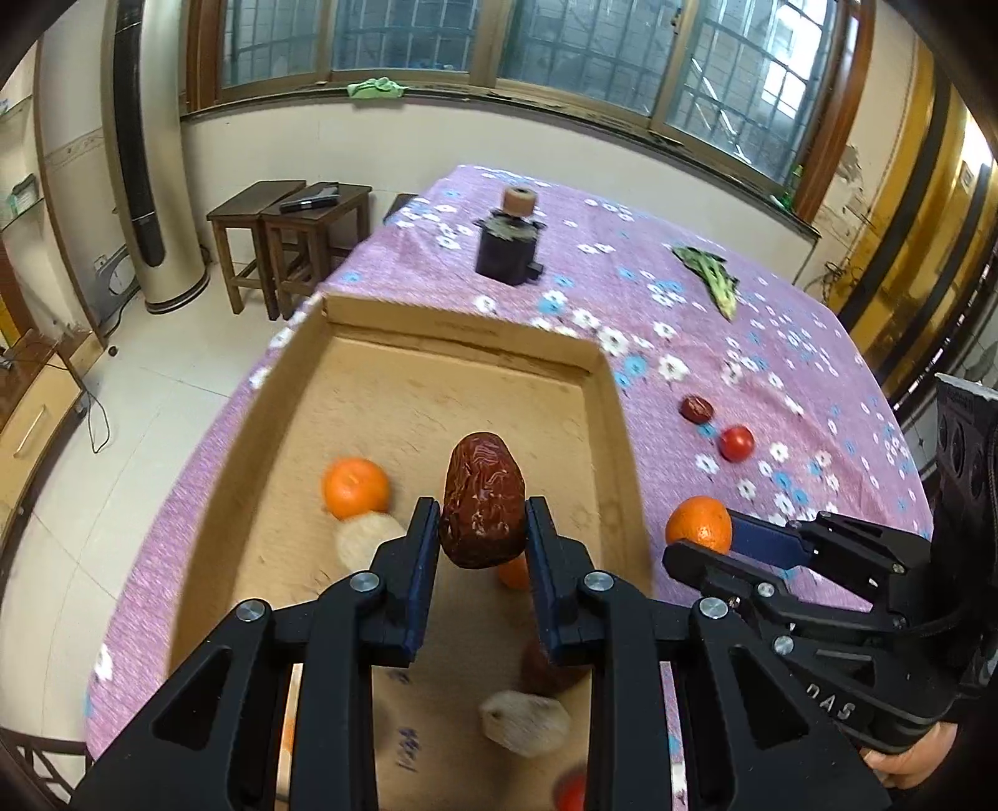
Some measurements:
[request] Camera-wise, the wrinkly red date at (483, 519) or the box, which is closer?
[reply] The wrinkly red date
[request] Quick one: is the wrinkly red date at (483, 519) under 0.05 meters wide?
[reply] Yep
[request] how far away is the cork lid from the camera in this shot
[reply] 0.315 meters
